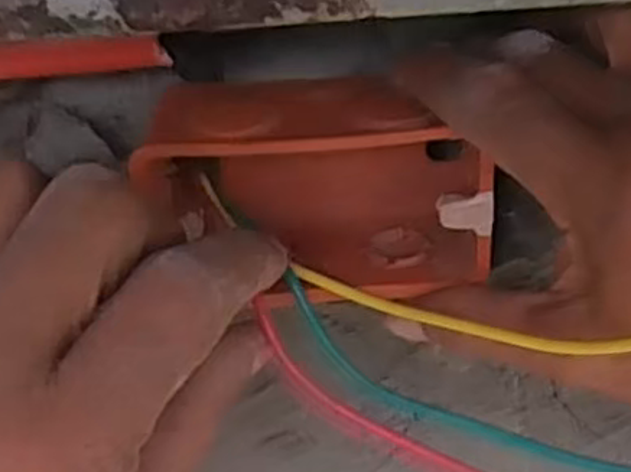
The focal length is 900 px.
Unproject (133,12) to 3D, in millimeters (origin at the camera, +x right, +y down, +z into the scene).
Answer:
(-44, -55, 234)

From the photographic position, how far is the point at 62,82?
0.333 meters

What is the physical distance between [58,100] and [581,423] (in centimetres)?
23.2

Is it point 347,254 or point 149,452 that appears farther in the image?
point 347,254

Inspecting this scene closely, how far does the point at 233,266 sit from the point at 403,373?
0.126 metres

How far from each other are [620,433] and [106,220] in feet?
0.779

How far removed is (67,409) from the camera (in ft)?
0.644

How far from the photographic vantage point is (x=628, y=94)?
23.9cm

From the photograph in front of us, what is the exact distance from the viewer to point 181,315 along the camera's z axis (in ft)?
0.689

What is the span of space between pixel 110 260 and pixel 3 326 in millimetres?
26

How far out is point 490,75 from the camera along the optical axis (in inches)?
9.53

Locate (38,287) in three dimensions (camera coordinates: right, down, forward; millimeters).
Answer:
(-58, 11, 204)

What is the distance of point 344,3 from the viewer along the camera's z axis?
232 mm

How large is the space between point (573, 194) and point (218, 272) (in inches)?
3.71

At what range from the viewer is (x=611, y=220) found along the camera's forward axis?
0.747 feet

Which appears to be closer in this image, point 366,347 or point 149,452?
point 149,452

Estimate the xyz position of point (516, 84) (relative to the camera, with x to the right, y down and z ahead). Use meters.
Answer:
(0.054, -0.041, 0.239)

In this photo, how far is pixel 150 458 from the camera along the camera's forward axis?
22.9 cm

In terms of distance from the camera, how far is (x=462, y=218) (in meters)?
0.270

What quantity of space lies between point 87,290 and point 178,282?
0.019 meters
